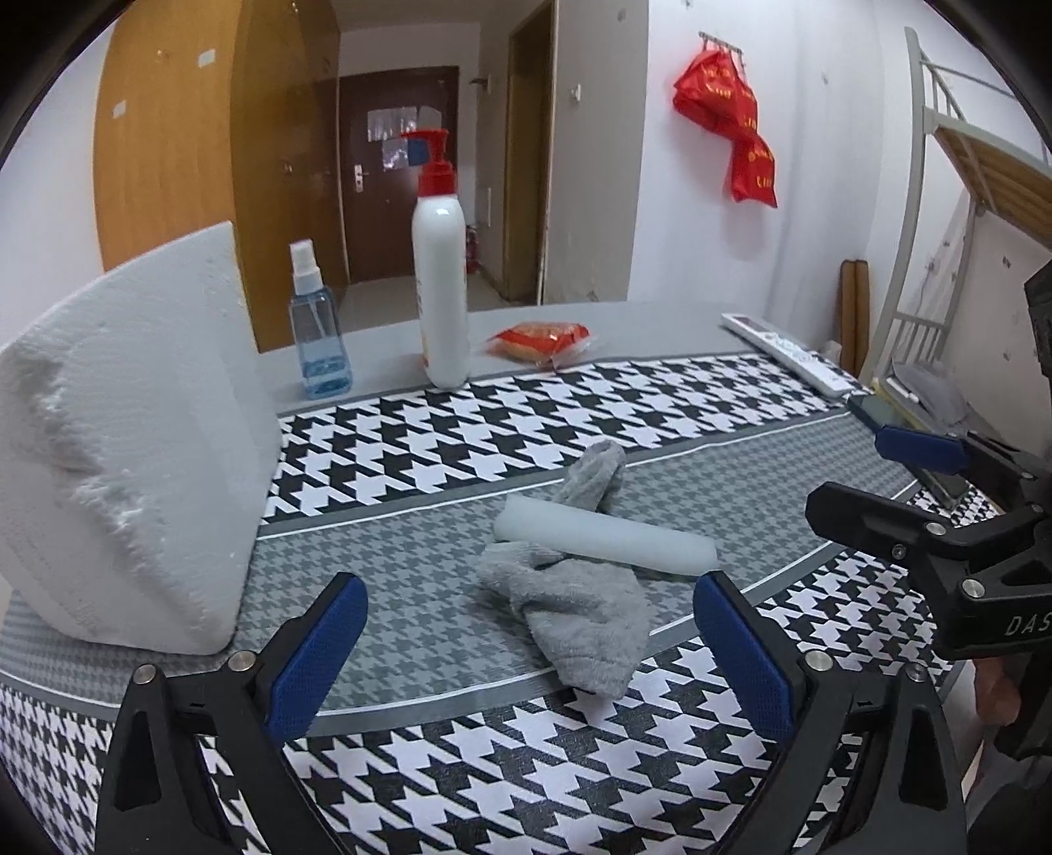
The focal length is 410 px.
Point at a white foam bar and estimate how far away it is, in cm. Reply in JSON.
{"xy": [578, 533], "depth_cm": 17.8}
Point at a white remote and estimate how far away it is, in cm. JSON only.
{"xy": [809, 366], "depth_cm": 35.2}
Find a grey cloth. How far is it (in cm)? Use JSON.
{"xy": [586, 613], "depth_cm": 14.4}
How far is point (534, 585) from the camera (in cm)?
14.5
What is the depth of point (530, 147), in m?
2.043
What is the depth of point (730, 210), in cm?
116.7
